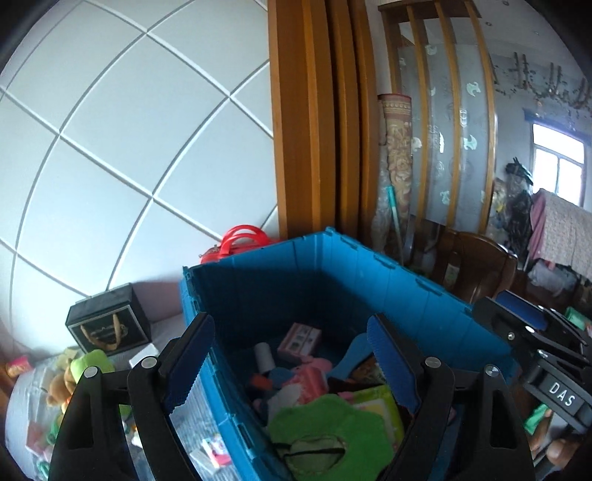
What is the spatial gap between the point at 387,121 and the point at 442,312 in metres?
1.015

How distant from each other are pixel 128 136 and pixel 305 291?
0.729 meters

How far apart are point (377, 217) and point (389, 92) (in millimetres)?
836

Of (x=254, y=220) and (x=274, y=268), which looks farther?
(x=254, y=220)

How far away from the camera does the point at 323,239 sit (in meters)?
0.632

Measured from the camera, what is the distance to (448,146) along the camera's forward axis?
98.7cm

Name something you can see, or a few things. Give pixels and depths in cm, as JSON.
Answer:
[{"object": "blue bin", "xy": [437, 296], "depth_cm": 35.2}]

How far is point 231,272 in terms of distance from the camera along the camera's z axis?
53.5 centimetres

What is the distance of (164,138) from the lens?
1.866ft

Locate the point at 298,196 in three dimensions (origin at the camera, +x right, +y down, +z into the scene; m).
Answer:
(0.025, -0.204, 0.809)

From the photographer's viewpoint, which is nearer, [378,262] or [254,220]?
[378,262]

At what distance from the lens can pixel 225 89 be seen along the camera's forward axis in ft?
1.996

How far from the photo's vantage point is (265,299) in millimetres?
602

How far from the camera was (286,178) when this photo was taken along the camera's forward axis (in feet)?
2.480

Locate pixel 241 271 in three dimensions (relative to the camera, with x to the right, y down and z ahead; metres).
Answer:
(-0.121, 0.045, 0.546)

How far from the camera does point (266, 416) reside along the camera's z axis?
35.6 centimetres

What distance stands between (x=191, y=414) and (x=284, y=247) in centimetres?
50.4
